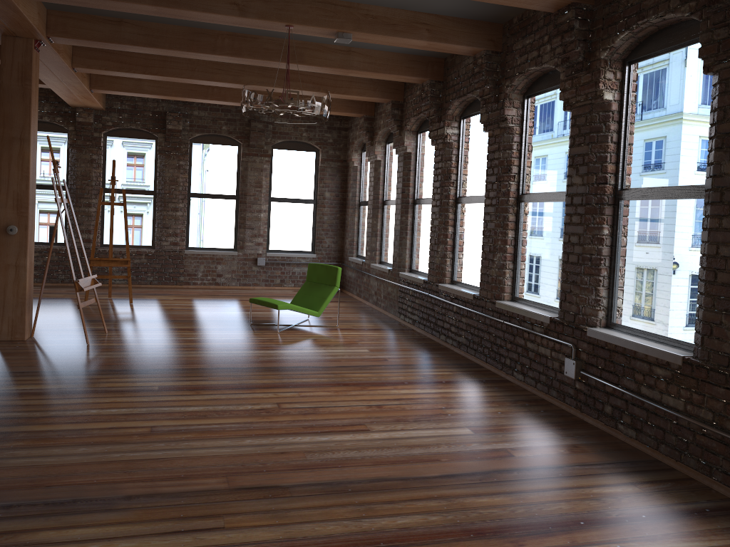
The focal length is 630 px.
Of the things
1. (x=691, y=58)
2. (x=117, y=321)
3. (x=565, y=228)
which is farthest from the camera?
(x=117, y=321)

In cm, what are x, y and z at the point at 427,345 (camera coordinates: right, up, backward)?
(72, -117, -727)

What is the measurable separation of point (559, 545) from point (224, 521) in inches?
60.3

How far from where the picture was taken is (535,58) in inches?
220

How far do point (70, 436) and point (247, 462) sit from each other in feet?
3.85

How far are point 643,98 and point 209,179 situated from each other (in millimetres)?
8728

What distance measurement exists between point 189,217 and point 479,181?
647 centimetres

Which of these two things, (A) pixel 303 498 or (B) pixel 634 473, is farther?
(B) pixel 634 473

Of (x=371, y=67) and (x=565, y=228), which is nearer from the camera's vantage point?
(x=565, y=228)

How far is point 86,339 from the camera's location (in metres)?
6.45

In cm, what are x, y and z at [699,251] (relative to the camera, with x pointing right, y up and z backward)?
(210, -5, -397)

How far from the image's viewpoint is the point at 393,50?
24.1 ft

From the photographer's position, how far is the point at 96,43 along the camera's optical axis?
6.62 metres

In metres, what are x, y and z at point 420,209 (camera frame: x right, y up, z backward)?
(0.77, 0.48, -8.77)

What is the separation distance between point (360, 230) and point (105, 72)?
530cm

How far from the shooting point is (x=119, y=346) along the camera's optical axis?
254 inches

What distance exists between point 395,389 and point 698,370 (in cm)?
238

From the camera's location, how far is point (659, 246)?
4.31 m

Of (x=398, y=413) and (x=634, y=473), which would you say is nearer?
(x=634, y=473)

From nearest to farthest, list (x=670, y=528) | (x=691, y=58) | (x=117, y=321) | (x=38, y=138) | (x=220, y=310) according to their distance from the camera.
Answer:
(x=670, y=528), (x=691, y=58), (x=117, y=321), (x=220, y=310), (x=38, y=138)

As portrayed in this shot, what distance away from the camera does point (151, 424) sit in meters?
4.19

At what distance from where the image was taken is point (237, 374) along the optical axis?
18.3 feet

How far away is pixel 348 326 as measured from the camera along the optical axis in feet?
27.2
